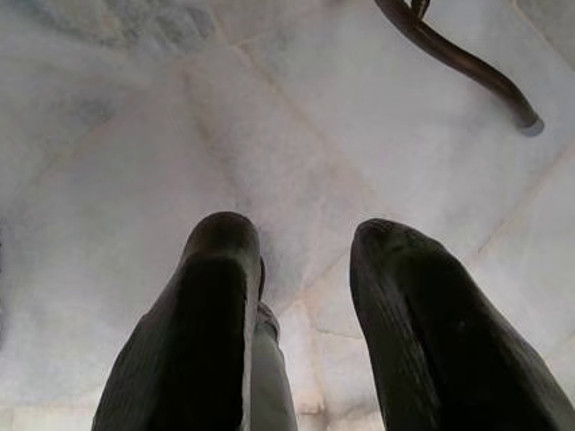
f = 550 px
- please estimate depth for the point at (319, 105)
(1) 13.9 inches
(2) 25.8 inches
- 2
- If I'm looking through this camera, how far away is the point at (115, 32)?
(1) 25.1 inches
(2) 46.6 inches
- 1
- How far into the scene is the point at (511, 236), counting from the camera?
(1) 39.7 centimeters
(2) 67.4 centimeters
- 2
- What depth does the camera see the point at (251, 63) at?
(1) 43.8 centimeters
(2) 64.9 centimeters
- 2
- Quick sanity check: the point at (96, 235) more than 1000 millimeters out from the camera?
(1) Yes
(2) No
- 2
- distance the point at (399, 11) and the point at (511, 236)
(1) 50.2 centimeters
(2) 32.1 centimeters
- 2
